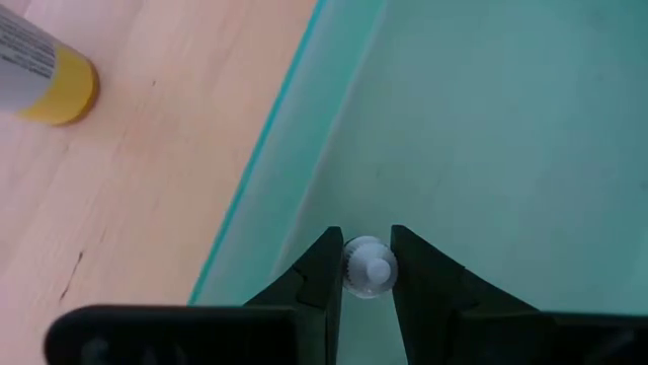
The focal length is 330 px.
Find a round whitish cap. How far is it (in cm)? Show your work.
Pixel: (367, 268)
Edges: (370, 236), (370, 298)
Size in pixels = 298 - 236 = 62 px
True size ~ 1.7 cm
Distance from the camera = focal length * true size / size in pixels = 330 * 1.7 / 62 = 9.0 cm
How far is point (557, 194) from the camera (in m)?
0.128
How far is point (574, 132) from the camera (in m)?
0.131
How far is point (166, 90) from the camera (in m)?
0.135
